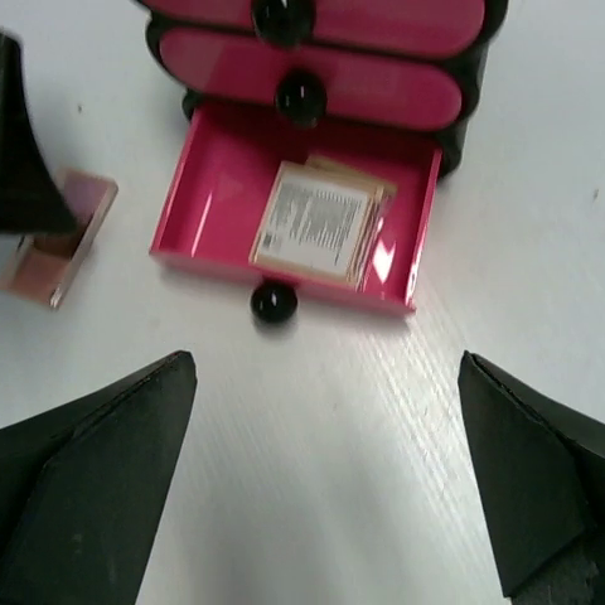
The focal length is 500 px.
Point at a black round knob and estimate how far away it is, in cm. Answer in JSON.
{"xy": [284, 22], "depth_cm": 21.9}
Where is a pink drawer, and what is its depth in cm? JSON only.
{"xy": [390, 91], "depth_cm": 27.6}
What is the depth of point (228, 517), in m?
0.30
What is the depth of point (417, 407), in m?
0.32
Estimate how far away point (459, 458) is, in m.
0.31
